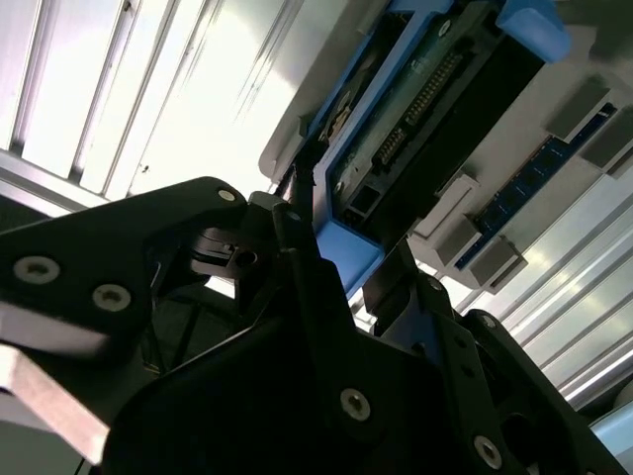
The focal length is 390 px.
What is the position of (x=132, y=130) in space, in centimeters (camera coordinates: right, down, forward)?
(-12.3, -7.1, 26.3)

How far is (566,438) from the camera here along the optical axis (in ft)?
0.269

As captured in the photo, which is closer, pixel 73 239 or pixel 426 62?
pixel 73 239

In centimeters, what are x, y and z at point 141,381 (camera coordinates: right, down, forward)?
(-2.8, 2.4, 6.4)

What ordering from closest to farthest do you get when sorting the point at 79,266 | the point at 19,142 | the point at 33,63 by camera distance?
the point at 79,266 < the point at 33,63 < the point at 19,142

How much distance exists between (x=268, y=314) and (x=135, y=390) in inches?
1.36

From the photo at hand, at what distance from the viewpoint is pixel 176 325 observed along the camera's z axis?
1328 millimetres

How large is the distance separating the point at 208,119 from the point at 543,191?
0.240m

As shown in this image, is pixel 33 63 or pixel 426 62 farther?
pixel 33 63

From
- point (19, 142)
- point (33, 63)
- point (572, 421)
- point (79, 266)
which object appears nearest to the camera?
point (79, 266)

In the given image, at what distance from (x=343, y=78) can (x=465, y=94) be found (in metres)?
0.134

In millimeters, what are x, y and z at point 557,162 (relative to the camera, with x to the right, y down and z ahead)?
(152, -46, 243)

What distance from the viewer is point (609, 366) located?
383 mm

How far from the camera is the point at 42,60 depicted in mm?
241

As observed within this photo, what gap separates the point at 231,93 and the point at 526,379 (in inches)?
8.92

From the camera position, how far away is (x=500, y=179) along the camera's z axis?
0.901ft

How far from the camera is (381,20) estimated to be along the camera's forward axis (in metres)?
0.209

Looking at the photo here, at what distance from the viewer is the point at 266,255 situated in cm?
10.8

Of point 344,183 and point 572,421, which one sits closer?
point 572,421

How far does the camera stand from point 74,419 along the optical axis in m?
0.059

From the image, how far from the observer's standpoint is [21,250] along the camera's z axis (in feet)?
0.209

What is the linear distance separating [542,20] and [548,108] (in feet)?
0.643

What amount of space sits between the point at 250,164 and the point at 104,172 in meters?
0.105
